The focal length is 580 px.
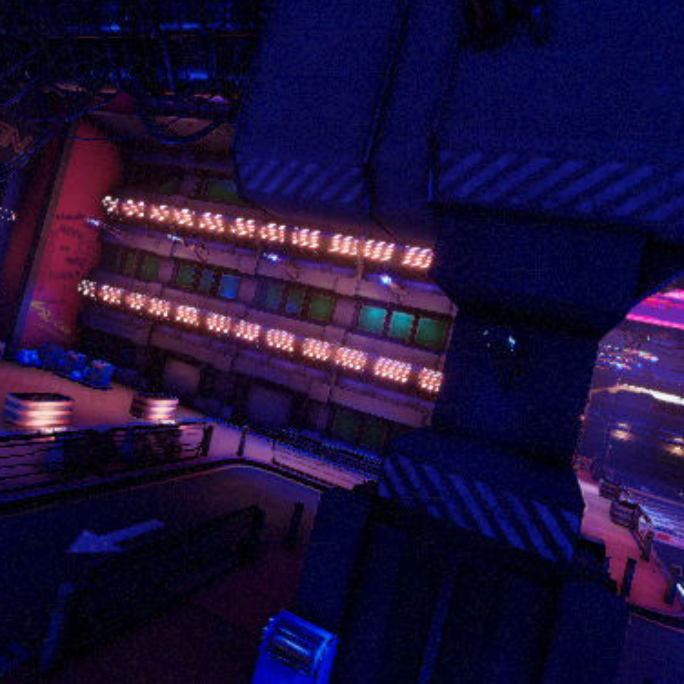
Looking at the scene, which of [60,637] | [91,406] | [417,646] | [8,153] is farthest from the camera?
[8,153]

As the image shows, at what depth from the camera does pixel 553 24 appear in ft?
26.2

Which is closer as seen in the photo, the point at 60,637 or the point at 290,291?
the point at 60,637

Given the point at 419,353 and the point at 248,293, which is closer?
the point at 419,353

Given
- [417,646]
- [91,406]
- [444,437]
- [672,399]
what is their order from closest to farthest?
[417,646] < [444,437] < [91,406] < [672,399]

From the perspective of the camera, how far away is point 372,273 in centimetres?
2553

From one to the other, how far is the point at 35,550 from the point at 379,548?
6.49m

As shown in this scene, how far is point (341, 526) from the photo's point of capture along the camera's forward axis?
8779mm

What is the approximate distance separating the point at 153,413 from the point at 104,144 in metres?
15.4

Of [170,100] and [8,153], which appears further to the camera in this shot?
[8,153]

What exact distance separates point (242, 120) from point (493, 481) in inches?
311

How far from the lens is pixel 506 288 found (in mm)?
8817

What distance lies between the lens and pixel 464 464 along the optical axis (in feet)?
29.0

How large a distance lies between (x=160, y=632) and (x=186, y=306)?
20242mm

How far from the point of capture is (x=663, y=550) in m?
27.1

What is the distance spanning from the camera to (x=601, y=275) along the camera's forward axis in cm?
845

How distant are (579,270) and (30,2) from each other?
16.8 meters

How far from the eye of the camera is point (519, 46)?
811cm

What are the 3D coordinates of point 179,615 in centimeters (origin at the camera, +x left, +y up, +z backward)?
(269, -441, -956)

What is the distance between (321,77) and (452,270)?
15.3 feet

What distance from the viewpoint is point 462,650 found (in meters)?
8.23

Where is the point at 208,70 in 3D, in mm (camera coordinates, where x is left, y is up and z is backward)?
(3466, 7033, -14168)

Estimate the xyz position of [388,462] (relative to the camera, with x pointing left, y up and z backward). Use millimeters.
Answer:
(-638, -1792, -9168)
